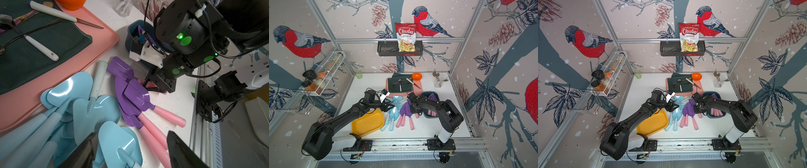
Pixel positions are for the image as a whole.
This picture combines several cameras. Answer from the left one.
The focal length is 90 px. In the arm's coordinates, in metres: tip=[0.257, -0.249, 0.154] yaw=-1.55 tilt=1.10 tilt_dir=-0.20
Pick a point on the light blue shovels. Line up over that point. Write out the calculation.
Light blue shovels: pixel (81, 90)
Going straight down, the gripper lands at: (109, 142)
Offset right in the picture ≈ -0.075 m
Offset up in the picture ≈ 0.096 m
Picture right, in the arm's axes = (cos(yaw), sin(yaw)) = (cos(-1.55), sin(-1.55)) = (0.021, -1.000)
Picture up, in the arm's axes = (-sin(yaw), cos(yaw)) = (1.000, 0.021)
Move = offset right · picture right + offset up · picture up = -0.075 · (0.021, -1.000) + 0.096 · (1.000, 0.021) = (0.094, 0.077) m
Goal = tip + move = (0.257, -0.249) + (0.094, 0.077) = (0.351, -0.172) m
Length of the move = √(0.094² + 0.077²) = 0.122 m
Already lined up (within 0.02 m)? 0.122 ≥ 0.02, so no
